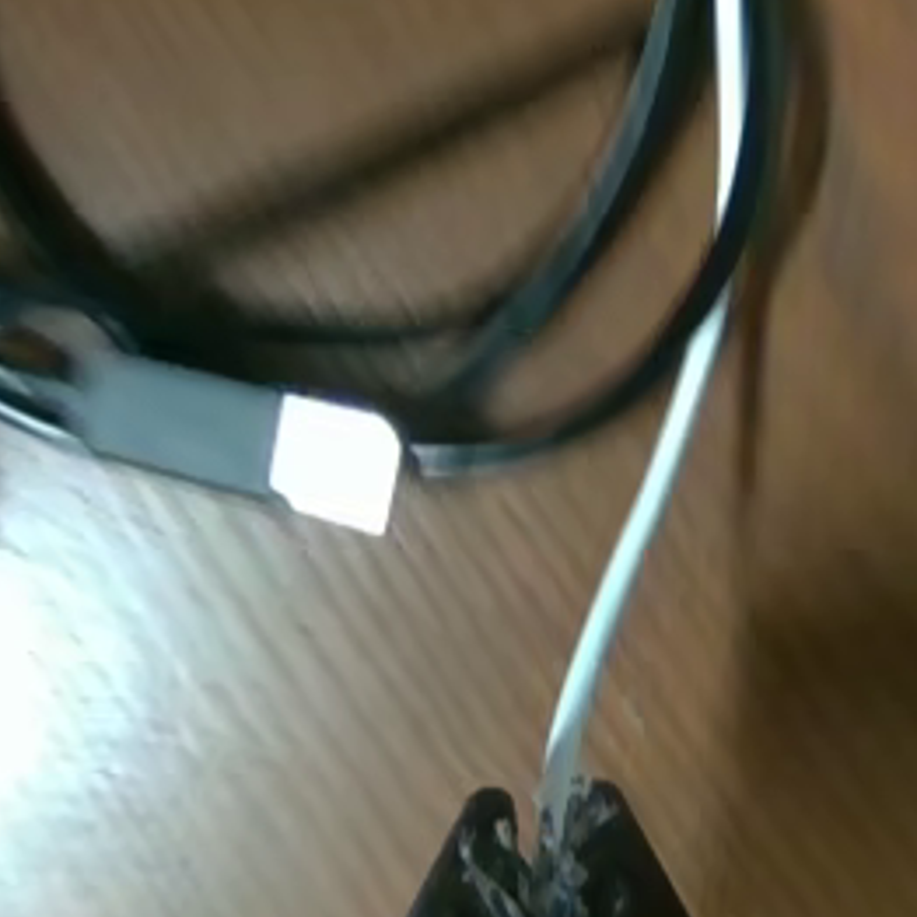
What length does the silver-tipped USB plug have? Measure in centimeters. 4.2
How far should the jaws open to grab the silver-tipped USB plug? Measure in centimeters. 1.3
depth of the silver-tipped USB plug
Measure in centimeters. 13.8
